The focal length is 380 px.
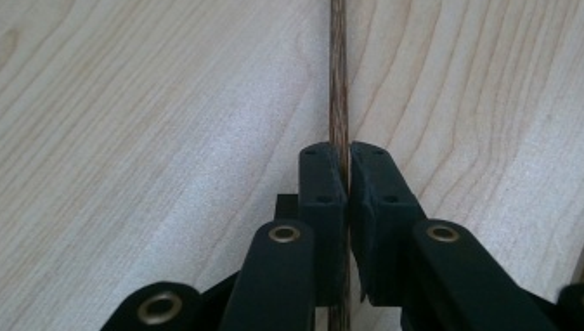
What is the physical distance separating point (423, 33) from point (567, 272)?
0.095m

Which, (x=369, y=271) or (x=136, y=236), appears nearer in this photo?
(x=369, y=271)

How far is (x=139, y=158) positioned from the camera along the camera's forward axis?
0.129m

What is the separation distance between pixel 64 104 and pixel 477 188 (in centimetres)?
14.6

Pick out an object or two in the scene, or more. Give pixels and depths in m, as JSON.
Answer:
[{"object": "chopstick", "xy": [338, 49], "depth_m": 0.140}]

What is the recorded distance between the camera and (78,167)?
12.9 centimetres

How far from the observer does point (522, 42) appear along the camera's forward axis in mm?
139

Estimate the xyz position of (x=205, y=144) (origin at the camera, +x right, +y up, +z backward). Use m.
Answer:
(-0.030, 0.007, -0.130)

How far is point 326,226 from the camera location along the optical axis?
0.087 m

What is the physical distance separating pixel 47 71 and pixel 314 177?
0.113 meters

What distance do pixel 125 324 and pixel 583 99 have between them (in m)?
0.157

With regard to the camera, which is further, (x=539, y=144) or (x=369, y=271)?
(x=539, y=144)

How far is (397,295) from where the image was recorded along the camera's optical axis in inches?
3.46

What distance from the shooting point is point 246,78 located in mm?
138

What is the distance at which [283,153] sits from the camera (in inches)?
5.05

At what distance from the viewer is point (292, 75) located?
0.137 meters

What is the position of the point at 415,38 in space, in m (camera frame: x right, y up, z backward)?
(0.047, 0.048, -0.141)
